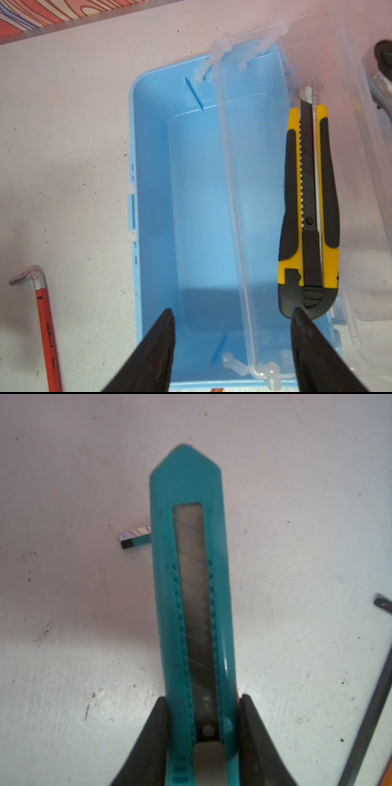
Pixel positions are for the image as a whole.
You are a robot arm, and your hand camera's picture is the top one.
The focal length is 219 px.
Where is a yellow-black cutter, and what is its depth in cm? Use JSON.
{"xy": [307, 210], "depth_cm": 15.1}
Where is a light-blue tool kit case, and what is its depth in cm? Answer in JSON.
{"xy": [192, 203], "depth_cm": 26.6}
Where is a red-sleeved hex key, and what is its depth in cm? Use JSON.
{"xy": [44, 326], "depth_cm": 27.9}
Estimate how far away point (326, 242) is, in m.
0.144
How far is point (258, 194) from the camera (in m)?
0.250
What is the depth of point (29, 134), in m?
0.352
